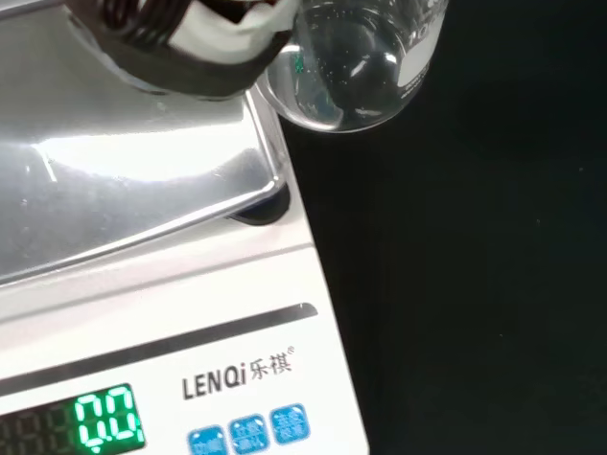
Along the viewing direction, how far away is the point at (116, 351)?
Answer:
About 22.6cm.
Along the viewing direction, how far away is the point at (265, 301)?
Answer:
About 23.2cm.
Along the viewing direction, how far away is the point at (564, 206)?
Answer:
About 29.3cm.
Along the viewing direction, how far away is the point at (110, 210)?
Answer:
About 22.9cm.
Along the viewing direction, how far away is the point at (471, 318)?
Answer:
About 27.2cm.
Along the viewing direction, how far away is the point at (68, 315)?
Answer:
About 22.9cm.
